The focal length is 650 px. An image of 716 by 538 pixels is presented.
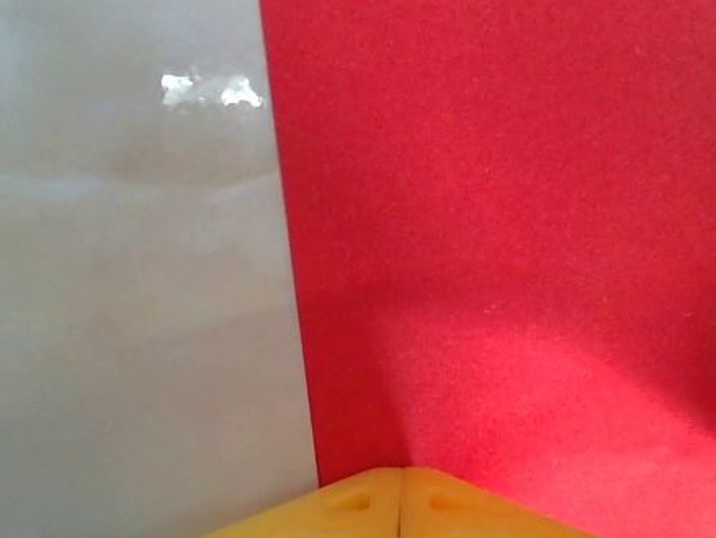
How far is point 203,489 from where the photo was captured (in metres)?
0.08

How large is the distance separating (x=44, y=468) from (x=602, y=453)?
81mm

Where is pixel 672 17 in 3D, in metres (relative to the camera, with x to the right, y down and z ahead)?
(0.041, -0.033, 0.080)

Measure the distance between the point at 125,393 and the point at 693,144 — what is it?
8.2 cm

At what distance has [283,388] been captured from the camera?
0.08 metres

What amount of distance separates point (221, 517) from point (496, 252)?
0.05m

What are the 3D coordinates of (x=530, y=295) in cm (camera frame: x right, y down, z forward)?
(2.3, 0.4, 8.6)

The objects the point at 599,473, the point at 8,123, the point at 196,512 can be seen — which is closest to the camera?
the point at 8,123

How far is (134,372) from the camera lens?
0.07m

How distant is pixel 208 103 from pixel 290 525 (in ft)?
0.15

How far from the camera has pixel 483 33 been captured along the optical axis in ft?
0.23

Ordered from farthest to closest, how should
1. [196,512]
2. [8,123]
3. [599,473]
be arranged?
[599,473] → [196,512] → [8,123]

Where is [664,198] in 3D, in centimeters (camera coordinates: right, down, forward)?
(4.5, -1.0, 9.1)

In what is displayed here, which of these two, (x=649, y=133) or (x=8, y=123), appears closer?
(x=8, y=123)

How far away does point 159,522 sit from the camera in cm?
7.6

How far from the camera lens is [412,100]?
69 mm

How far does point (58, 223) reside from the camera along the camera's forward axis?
0.197 feet

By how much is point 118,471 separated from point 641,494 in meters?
0.09

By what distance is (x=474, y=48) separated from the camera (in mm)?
70

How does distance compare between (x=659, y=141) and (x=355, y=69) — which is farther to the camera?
(x=659, y=141)

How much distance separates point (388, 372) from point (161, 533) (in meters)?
0.03

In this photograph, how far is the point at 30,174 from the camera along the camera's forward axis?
0.06m

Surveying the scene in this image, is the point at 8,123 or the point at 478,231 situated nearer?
the point at 8,123
